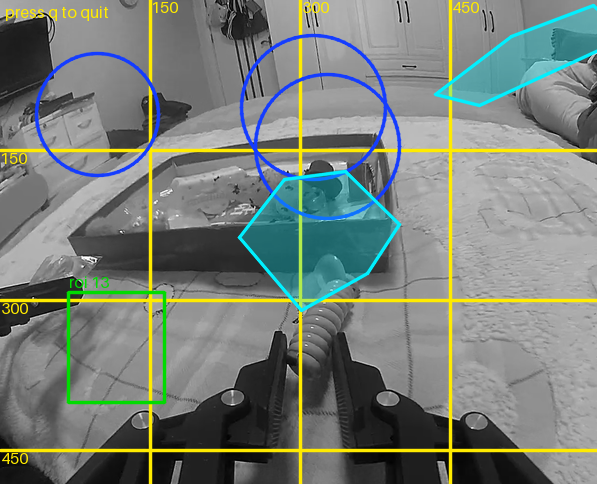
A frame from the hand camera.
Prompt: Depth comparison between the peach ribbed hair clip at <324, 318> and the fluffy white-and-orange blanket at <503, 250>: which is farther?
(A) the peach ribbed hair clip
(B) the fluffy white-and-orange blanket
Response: B

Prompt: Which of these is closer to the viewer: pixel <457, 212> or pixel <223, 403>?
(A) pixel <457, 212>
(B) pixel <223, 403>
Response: B

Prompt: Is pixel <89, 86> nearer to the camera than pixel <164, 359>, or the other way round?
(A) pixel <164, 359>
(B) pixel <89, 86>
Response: A

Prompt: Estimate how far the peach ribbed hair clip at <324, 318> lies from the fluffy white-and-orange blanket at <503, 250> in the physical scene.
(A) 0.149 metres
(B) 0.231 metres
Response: A

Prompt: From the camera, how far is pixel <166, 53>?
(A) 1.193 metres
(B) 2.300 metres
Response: B

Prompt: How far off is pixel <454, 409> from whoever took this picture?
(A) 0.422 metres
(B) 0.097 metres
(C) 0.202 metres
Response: B

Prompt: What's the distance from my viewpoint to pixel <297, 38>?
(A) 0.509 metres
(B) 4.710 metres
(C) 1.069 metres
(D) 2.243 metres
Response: D

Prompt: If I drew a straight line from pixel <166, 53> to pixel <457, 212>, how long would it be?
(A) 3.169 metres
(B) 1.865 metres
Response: A

